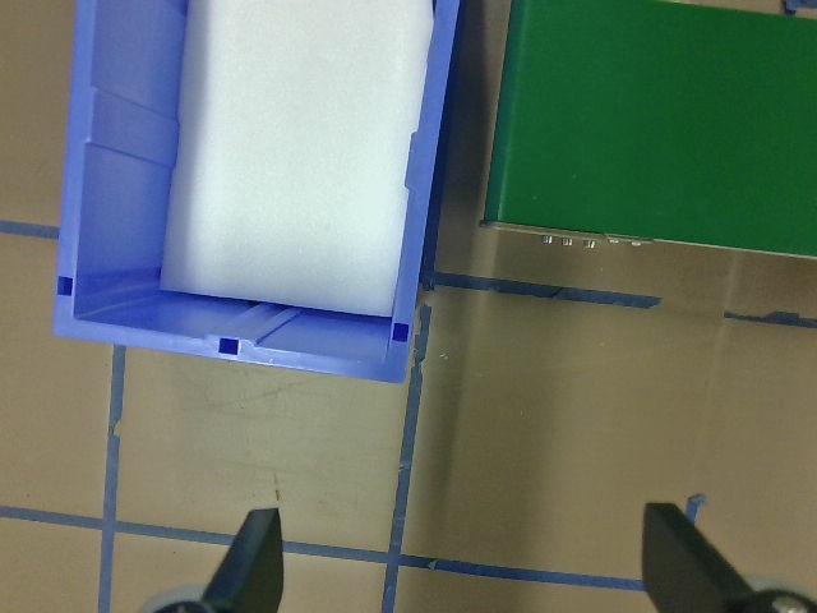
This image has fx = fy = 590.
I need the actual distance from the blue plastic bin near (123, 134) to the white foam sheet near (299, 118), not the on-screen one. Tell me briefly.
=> 11.9 cm
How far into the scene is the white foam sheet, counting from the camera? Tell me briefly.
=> It's about 42.1 cm away.
